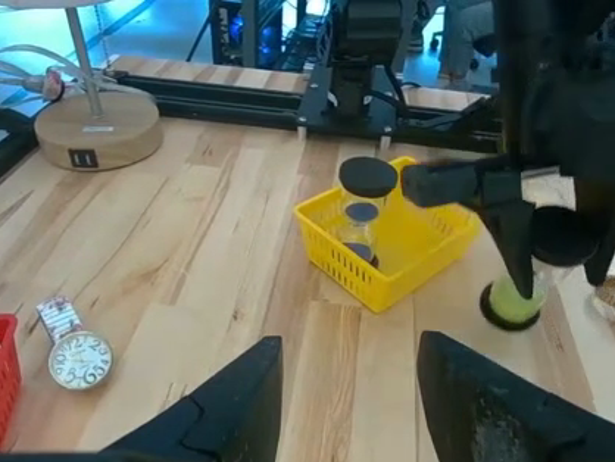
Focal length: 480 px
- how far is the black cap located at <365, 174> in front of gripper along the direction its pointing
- 27.7 centimeters
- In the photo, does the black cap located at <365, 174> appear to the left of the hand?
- no
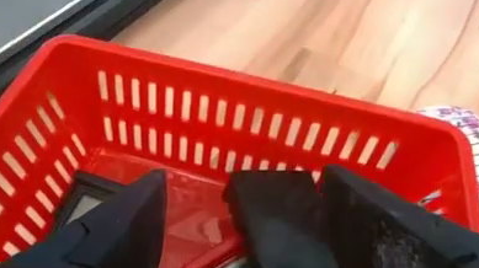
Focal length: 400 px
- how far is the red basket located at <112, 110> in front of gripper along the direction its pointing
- 5.9 centimeters
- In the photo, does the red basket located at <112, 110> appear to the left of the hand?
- yes
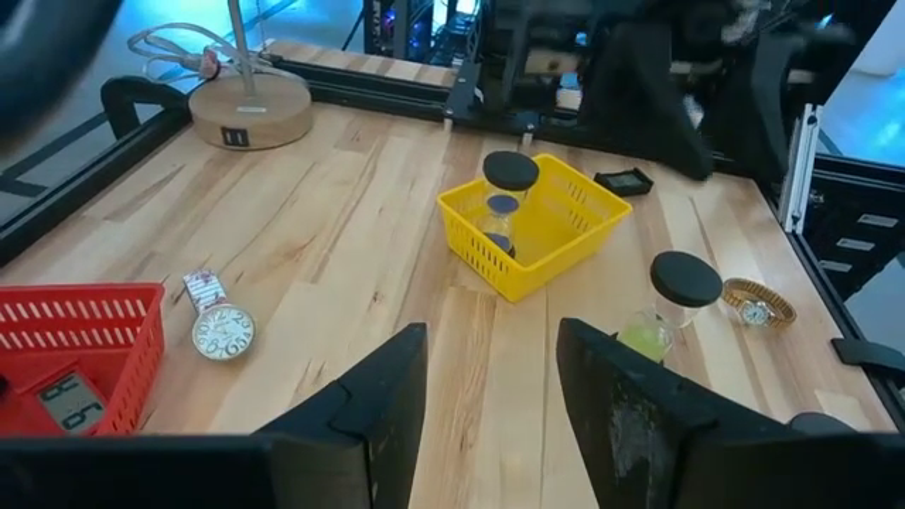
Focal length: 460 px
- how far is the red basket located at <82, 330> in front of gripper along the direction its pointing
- 17.8 centimeters
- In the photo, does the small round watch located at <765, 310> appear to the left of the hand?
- no
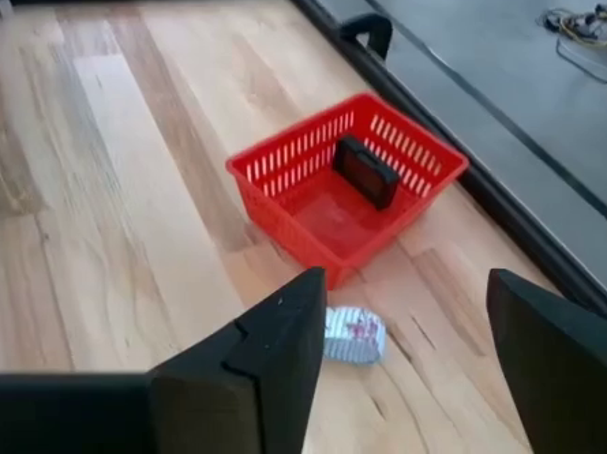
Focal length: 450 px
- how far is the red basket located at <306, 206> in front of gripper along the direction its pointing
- 24.1 centimeters
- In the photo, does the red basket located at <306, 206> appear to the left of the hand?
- yes
